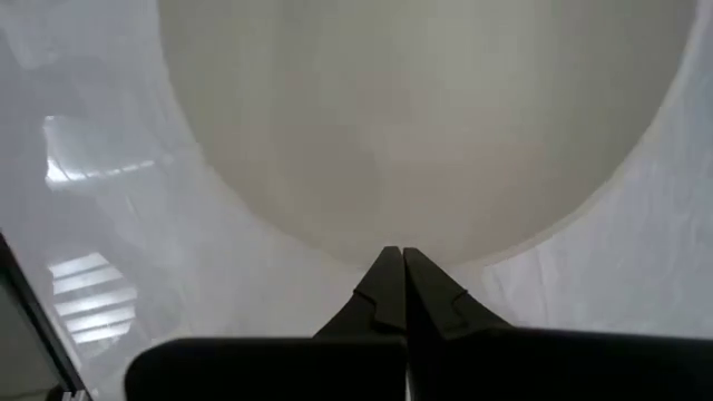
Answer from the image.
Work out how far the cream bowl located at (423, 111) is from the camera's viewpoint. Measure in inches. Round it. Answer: Its depth is about 9in.
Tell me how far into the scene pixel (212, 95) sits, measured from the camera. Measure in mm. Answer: Its depth is about 214mm.
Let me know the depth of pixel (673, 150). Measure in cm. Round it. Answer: 22cm from the camera.
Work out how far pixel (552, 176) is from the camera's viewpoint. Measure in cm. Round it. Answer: Approximately 22cm.
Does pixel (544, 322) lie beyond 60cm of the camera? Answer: No.
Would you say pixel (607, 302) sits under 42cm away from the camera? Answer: Yes.
